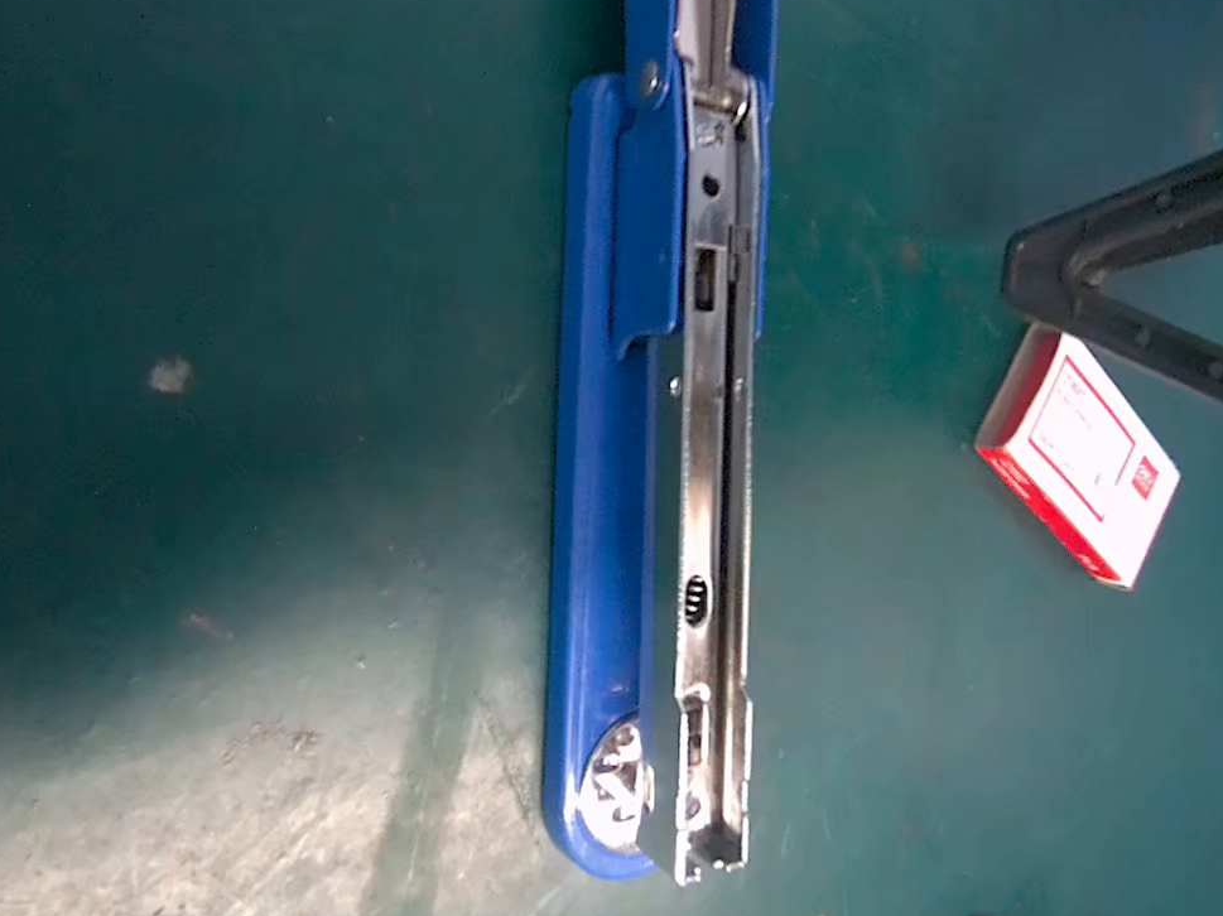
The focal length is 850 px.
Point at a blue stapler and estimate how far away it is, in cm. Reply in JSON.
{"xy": [664, 124], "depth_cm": 14.6}
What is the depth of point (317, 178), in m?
0.14
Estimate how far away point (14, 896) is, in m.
0.13
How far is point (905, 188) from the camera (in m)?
0.21
